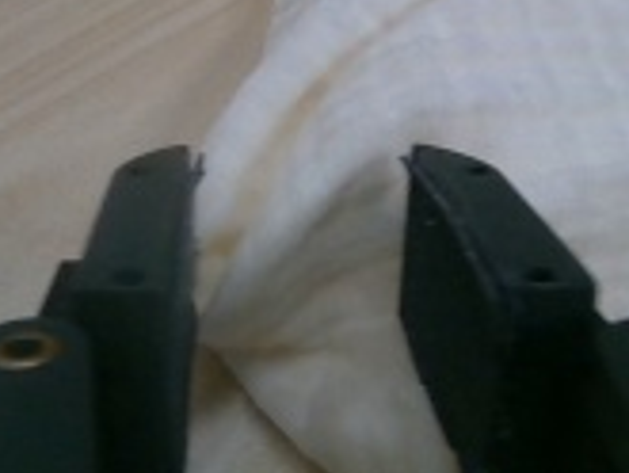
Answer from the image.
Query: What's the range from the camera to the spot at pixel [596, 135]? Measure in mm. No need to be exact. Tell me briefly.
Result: The depth is 150 mm.
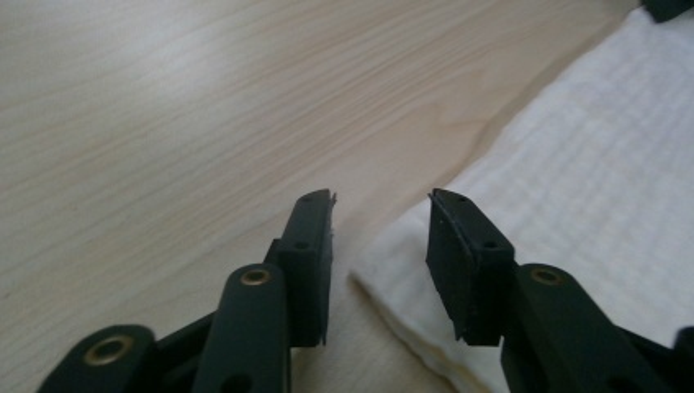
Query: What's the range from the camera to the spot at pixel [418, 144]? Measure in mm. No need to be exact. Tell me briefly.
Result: The depth is 154 mm.
